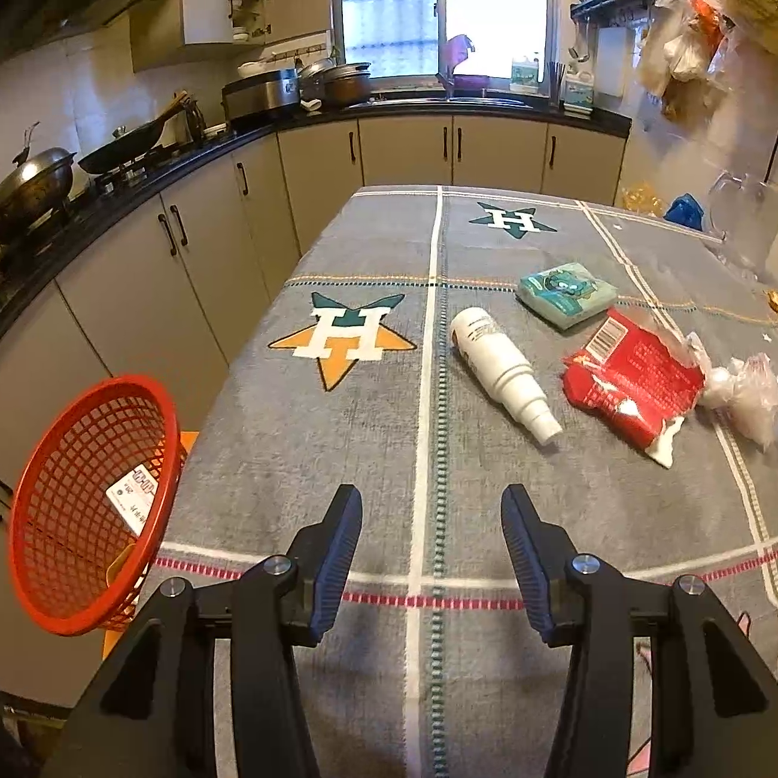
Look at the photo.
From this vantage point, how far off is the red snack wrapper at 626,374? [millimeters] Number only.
221

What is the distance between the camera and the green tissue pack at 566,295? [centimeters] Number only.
25.6

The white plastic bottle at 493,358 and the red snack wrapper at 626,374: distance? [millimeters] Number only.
97

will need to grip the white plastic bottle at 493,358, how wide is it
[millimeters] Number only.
29

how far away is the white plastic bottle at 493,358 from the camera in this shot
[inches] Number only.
8.0

